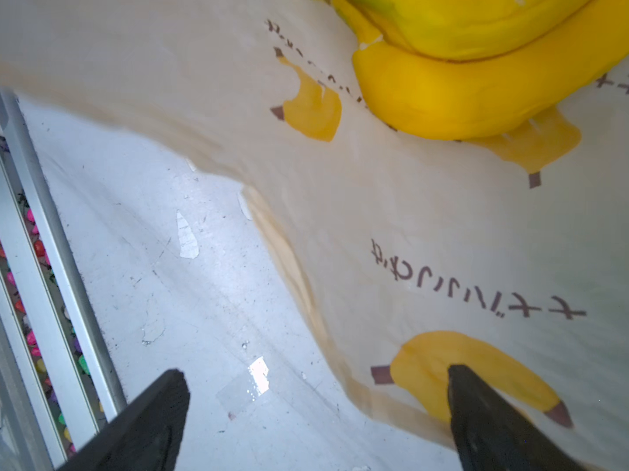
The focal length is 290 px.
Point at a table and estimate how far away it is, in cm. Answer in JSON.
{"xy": [193, 280], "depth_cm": 19.4}
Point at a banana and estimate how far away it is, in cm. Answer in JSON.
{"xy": [465, 76], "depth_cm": 15.5}
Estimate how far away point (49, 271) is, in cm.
20.9
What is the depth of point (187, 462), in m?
0.195
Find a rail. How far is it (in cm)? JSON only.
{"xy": [48, 235], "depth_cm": 20.6}
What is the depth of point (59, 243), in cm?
20.5
